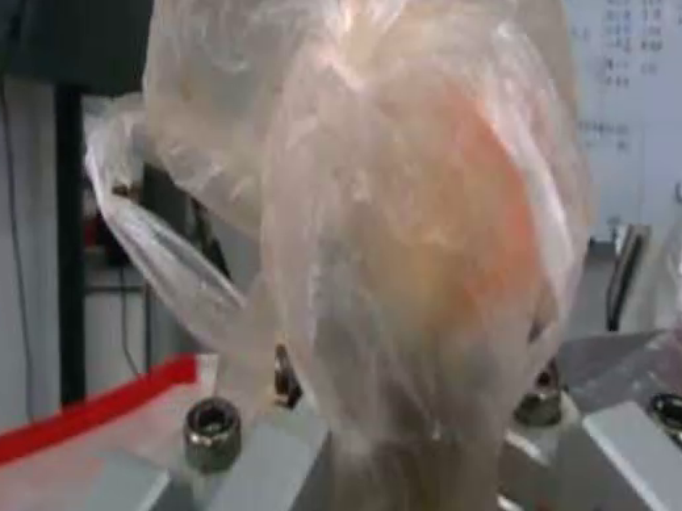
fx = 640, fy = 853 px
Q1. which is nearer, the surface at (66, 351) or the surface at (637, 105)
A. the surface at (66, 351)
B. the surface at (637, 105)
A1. A

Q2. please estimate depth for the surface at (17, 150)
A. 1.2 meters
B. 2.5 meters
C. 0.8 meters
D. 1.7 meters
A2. A

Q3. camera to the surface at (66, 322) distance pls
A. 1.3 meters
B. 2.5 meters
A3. A

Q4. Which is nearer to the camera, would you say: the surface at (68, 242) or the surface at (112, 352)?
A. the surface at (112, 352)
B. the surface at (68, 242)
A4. B

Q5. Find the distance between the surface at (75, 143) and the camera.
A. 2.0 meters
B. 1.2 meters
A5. B

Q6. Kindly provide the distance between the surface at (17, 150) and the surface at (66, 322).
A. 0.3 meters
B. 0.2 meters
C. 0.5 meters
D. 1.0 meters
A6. A

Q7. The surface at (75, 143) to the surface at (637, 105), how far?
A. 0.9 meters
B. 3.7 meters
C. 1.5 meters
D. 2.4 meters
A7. D

